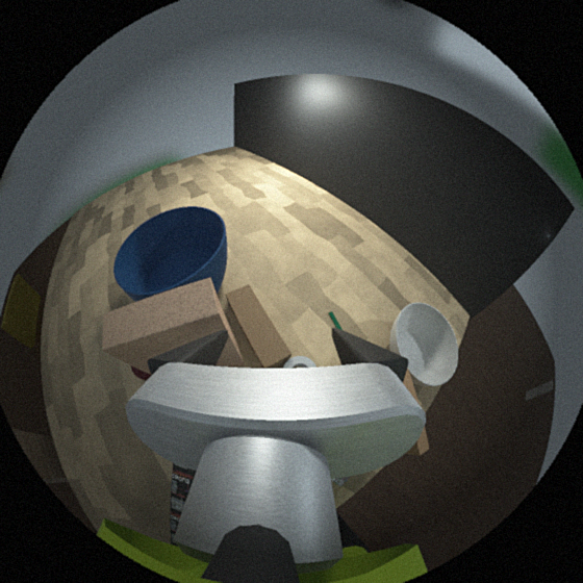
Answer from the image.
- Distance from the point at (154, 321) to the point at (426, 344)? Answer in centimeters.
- 48 cm
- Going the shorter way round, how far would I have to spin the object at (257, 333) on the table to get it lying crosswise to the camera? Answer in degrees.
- 58°
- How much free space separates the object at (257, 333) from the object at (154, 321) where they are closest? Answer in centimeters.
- 2 cm
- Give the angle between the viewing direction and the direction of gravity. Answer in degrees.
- 35°
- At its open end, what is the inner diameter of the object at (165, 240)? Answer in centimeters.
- 23 cm
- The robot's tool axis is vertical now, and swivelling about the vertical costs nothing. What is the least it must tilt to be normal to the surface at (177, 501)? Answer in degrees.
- 0°
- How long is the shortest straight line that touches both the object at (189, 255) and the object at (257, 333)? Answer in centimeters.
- 2 cm
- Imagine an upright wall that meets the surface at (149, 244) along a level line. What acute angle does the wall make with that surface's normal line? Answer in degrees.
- 81°
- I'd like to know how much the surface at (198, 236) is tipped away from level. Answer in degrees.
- 75°
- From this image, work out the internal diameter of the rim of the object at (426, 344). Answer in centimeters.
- 17 cm
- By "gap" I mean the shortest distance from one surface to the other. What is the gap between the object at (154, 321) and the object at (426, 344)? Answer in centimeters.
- 25 cm
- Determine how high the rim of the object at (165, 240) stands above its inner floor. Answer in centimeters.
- 11 cm
